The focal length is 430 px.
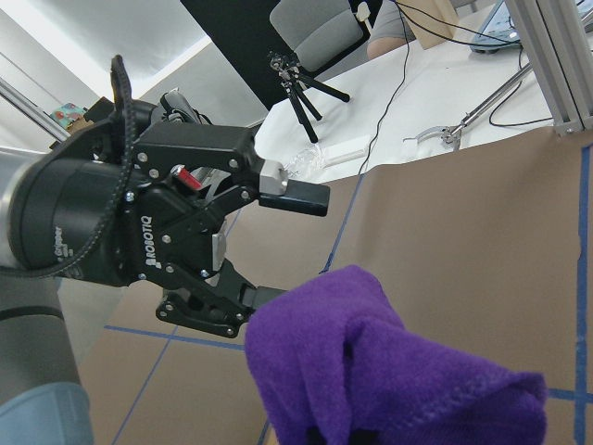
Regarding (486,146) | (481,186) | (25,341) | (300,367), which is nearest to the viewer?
(300,367)

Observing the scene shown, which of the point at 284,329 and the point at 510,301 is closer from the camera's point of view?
the point at 284,329

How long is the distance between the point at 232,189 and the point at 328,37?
2396 mm

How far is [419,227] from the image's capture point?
694mm

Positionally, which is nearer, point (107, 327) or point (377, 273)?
point (377, 273)

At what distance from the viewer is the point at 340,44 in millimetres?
2418

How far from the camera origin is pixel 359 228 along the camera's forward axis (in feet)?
2.600

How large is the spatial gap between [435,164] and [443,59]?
1.808 ft

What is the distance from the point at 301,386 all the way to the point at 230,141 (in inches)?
5.10

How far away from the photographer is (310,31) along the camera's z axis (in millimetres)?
2438

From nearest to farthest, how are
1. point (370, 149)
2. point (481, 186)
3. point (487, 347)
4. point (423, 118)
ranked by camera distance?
point (487, 347)
point (481, 186)
point (423, 118)
point (370, 149)

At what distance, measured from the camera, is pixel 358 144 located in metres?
1.180

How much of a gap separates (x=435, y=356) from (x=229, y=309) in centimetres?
15.5

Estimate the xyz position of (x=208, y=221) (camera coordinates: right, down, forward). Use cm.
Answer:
(-5.2, 0.0, 24.6)

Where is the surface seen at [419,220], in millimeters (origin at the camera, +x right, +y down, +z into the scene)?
(200, -2, 705)

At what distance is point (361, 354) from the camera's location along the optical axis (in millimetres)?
157

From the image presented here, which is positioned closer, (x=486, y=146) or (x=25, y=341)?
(x=25, y=341)

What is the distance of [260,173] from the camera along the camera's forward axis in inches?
9.19

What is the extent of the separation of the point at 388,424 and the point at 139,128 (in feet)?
0.714

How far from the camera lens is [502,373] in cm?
14.0

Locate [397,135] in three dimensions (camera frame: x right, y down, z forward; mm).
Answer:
(252, -216, 1087)

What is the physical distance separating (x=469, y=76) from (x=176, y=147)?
0.998 m

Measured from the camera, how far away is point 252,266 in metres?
0.945
